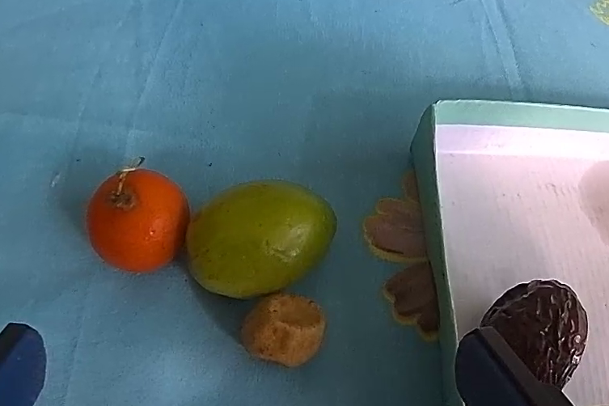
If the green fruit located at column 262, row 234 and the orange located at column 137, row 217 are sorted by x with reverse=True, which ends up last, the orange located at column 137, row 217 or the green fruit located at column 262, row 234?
The orange.
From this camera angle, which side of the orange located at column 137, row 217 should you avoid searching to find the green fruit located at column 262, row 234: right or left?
Left.
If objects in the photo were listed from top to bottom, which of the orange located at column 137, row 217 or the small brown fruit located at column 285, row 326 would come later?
The small brown fruit.
